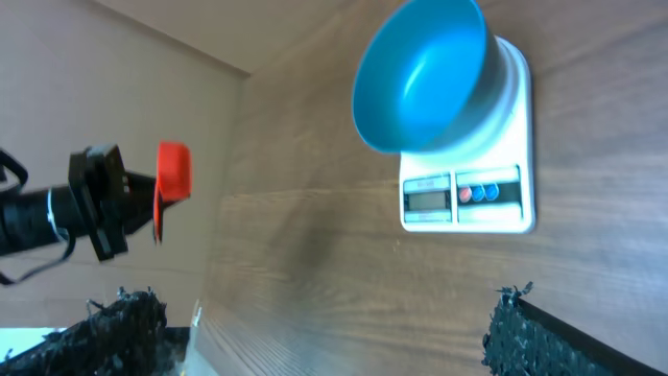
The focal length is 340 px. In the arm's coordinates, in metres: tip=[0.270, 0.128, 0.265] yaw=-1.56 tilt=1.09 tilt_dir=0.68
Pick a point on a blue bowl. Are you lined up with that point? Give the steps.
Blue bowl: at (428, 71)
Going straight down, the gripper lands at: (601, 309)
Gap right in the image ≈ -0.102 m
Gap up in the image ≈ 0.262 m
Image right, in the arm's axes = (cos(yaw), sin(yaw)) = (cos(-1.56), sin(-1.56)) = (0.011, -1.000)
Image up, in the arm's axes = (-sin(yaw), cos(yaw)) = (1.000, 0.011)
Move = gap right × image right + gap up × image up = -0.102 × (0.011, -1.000) + 0.262 × (1.000, 0.011) = (0.261, 0.105) m
New position = tip + move = (0.270, 0.128) + (0.261, 0.105) = (0.531, 0.233) m
Length of the move = √(0.261² + 0.105²) = 0.281 m
Lined up (within 0.02 m)? 0.281 ≥ 0.02, so no
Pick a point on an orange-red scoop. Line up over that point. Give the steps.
Orange-red scoop: at (174, 163)
Going straight down, the gripper lands at: (601, 309)
Gap right in the image ≈ -0.271 m
Gap up in the image ≈ 0.139 m
Image right, in the arm's axes = (cos(yaw), sin(yaw)) = (cos(-1.56), sin(-1.56)) = (0.011, -1.000)
Image up, in the arm's axes = (-sin(yaw), cos(yaw)) = (1.000, 0.011)
Move = gap right × image right + gap up × image up = -0.271 × (0.011, -1.000) + 0.139 × (1.000, 0.011) = (0.136, 0.273) m
New position = tip + move = (0.270, 0.128) + (0.136, 0.273) = (0.406, 0.401) m
Length of the move = √(0.136² + 0.273²) = 0.305 m
Lined up to begin with (within 0.02 m)? 0.305 ≥ 0.02, so no
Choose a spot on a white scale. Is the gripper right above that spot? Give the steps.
White scale: at (464, 182)
Going straight down, the gripper lands at: (601, 309)
Gap right in the image ≈ -0.088 m
Gap up in the image ≈ 0.126 m
Image right, in the arm's axes = (cos(yaw), sin(yaw)) = (cos(-1.56), sin(-1.56)) = (0.011, -1.000)
Image up, in the arm's axes = (-sin(yaw), cos(yaw)) = (1.000, 0.011)
Move = gap right × image right + gap up × image up = -0.088 × (0.011, -1.000) + 0.126 × (1.000, 0.011) = (0.125, 0.089) m
New position = tip + move = (0.270, 0.128) + (0.125, 0.089) = (0.395, 0.217) m
Length of the move = √(0.125² + 0.089²) = 0.153 m
Lined up (within 0.02 m)? 0.153 ≥ 0.02, so no
